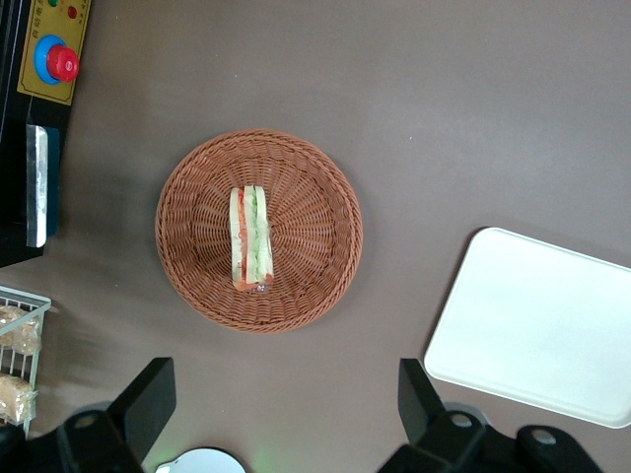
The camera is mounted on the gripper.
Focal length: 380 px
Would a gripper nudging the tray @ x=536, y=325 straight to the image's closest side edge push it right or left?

right

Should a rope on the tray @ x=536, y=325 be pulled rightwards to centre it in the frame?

no

